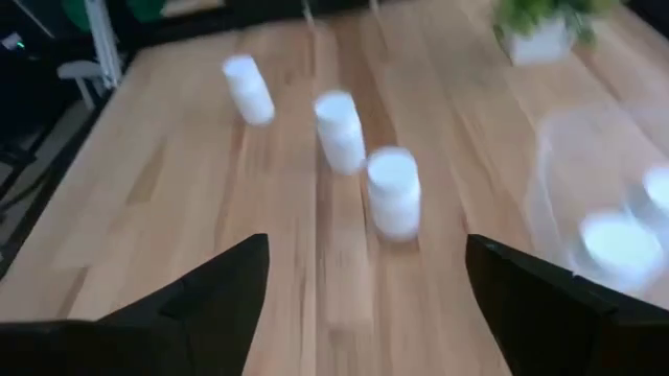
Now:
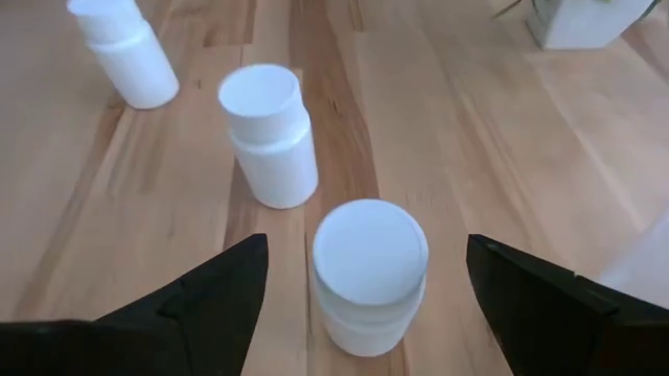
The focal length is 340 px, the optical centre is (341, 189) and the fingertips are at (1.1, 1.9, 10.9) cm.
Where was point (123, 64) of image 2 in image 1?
[249, 101]
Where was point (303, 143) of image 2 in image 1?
[357, 133]
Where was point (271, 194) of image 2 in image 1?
[339, 164]
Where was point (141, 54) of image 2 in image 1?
[258, 95]
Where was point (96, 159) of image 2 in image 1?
[235, 154]
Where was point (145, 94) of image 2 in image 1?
[259, 118]
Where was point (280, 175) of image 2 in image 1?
[345, 151]
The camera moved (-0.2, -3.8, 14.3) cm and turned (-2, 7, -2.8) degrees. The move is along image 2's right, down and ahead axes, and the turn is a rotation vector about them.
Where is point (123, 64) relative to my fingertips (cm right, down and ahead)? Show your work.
Same point in image 1: (249, 101)
Lens distortion: small
With the camera's turn undone = (249, 101) rotated by (2, -7, 2.8) degrees = (206, 79)
Disparity in x = 206 - 123 = 83 px
Pixels from centre = 206 - 341 = -135 px
Depth = (focal length × move right - pixels from centre × move ahead) / disparity = (340 × (-0.2) - (-135) × 14.3) / 83 = (-68 - (-1930.5)) / 83 = 1862.5 / 83 = 22.4 cm
Right of the camera ≈ -14.5 cm
Down from the camera ≈ -8.4 cm
Offset = (right, down, depth) - fingertips = (-14.5, -8.4, 22.4) - (1.1, 1.9, 10.9) = (-15.6, -10.3, 11.5) cm
Between the fingers? no
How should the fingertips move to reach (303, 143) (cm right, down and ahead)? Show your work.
Same point in image 1: (357, 133)
Lens distortion: small, but the shift is too small to rely on once the turn is undone
Depth ≈ 16.6 cm
Right of the camera = (x - centre x) × depth / focal length = (303 - 341) × 16.6 / 340 = -1.9 cm
Down from the camera = (y - centre y) × depth / focal length = (143 - 189) × 16.6 / 340 = -2.2 cm
Offset = (right, down, depth) - fingertips = (-1.9, -2.2, 16.6) - (1.1, 1.9, 10.9) = (-3.0, -4.1, 5.7) cm
Between the fingers? no
